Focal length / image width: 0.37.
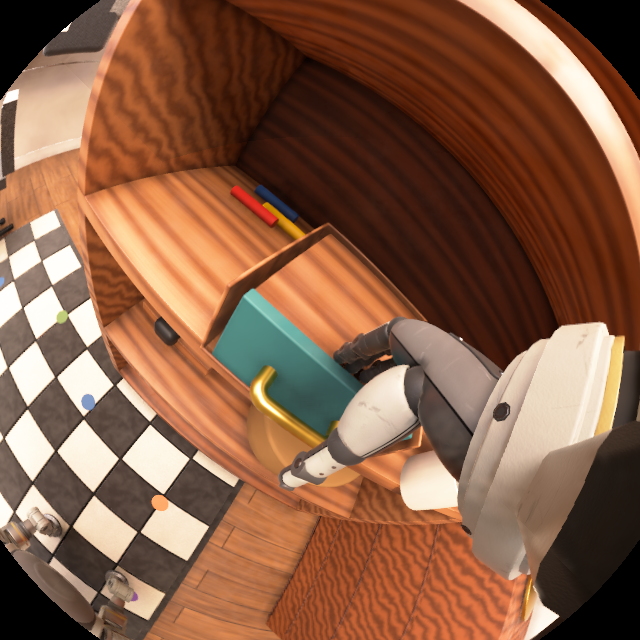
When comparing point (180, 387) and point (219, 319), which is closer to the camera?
point (219, 319)

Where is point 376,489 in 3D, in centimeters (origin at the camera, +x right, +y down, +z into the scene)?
(18.6, 55.7, 61.2)

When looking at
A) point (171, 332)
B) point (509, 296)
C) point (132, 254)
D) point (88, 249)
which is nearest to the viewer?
point (132, 254)

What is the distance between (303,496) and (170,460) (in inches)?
22.07

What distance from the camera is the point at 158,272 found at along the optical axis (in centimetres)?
23.6

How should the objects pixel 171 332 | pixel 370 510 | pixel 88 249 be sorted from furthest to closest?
pixel 370 510
pixel 171 332
pixel 88 249

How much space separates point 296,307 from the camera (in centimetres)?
19.4

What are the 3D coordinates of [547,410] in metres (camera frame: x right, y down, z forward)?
(0.036, 0.014, 0.022)

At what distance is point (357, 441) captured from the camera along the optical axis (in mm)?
76

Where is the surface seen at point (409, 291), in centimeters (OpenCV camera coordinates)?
(21.5, -6.9, 53.2)

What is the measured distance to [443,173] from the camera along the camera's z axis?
35.8cm

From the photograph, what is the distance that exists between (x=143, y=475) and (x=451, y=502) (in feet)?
3.26

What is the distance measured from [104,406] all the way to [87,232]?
0.77m

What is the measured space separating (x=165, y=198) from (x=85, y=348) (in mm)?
901

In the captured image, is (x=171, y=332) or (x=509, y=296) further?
(x=171, y=332)

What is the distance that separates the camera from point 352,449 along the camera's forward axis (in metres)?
0.08

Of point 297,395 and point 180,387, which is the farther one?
point 180,387

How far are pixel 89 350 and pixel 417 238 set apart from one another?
1.29 meters

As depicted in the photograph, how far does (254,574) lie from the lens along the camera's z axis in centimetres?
55.2

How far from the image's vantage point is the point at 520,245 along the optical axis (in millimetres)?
360

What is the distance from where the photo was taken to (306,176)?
464 mm

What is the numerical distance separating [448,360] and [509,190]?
33.4 cm

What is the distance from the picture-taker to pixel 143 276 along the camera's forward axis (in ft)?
0.72
